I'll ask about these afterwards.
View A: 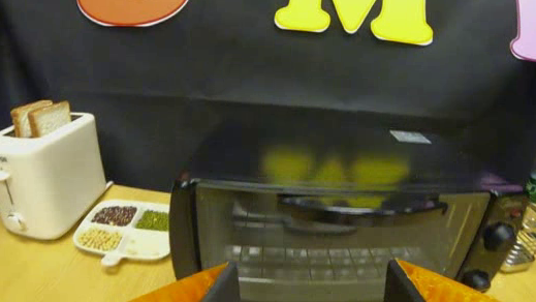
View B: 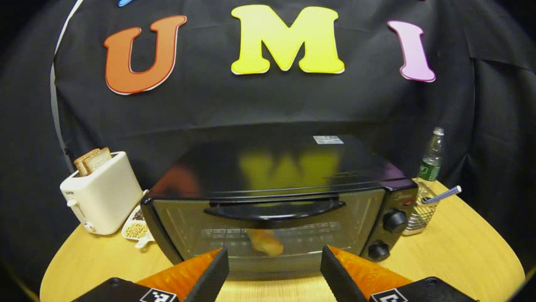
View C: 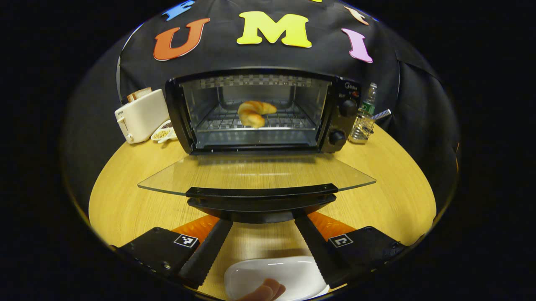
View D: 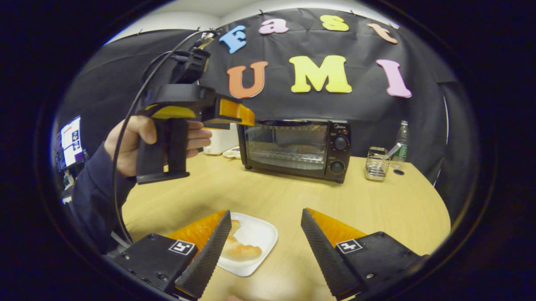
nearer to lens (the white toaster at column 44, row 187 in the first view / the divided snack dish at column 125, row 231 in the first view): white toaster
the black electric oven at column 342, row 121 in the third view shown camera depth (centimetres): 21.1
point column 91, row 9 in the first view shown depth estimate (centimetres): 54.1
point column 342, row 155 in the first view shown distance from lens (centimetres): 32.3
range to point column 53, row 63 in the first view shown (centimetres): 55.7
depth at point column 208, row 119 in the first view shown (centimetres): 61.7
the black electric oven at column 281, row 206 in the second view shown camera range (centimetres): 17.3
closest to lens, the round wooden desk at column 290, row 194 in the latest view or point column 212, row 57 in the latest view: round wooden desk at column 290, row 194 in the latest view
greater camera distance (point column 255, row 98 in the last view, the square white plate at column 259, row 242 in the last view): point column 255, row 98 in the last view
